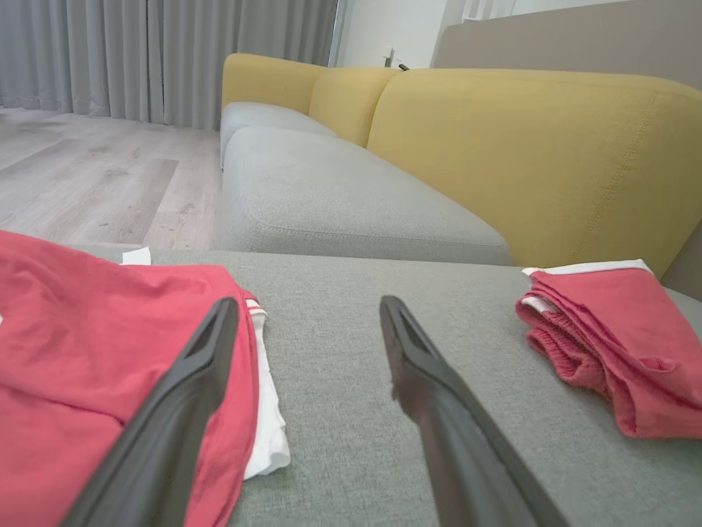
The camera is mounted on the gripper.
> what is distance of the folded garment near (635, 352) to the camera
Answer in a sentence.
The folded garment near (635, 352) lies at roughly 9.8 inches from the camera.
> Which is farther out, the jersey near (21, 352) or the yellow backrest near (540, 153)? Answer in a sentence.
In this photo, of the jersey near (21, 352) and the yellow backrest near (540, 153), the more distant one is the yellow backrest.
> Estimate depth: the point at (99, 192). Answer in a sentence.
The point at (99, 192) has a depth from the camera of 54.4 inches.
